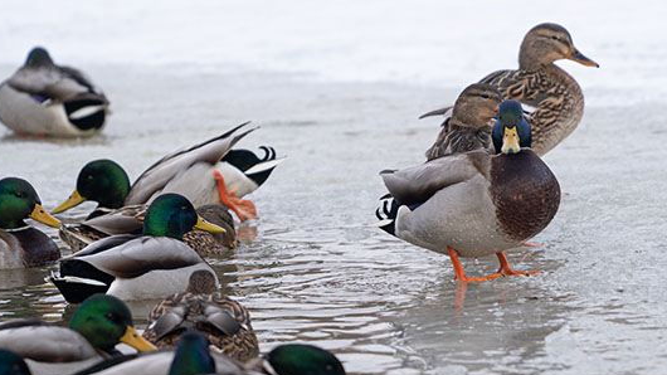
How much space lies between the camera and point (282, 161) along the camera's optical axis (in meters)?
18.8

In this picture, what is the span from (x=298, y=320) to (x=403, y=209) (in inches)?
56.6

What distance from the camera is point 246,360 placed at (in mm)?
10449

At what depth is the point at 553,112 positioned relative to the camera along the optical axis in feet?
55.1

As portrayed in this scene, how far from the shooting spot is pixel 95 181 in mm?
15664

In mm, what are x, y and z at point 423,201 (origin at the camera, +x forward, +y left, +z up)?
(12919, -352, -56)

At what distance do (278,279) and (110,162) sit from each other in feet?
8.83

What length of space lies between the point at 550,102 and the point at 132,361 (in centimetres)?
764

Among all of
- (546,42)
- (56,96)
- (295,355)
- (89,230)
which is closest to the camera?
(295,355)

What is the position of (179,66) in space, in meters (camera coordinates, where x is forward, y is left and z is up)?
(26.86, 1.25, 0.98)

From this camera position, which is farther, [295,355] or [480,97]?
[480,97]

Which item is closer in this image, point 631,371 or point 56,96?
point 631,371

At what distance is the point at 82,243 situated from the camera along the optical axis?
585 inches

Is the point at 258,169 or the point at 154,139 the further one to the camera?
the point at 154,139

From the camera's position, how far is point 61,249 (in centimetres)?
1537

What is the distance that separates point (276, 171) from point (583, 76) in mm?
6547

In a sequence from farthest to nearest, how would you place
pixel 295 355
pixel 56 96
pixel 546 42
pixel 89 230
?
pixel 56 96 > pixel 546 42 > pixel 89 230 > pixel 295 355

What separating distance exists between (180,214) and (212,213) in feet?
4.33

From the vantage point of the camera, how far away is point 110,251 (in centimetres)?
1282

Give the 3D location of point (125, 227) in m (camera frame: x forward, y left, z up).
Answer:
(14.53, 0.91, -0.17)

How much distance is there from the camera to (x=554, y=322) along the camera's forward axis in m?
11.1

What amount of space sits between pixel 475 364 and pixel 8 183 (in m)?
4.82
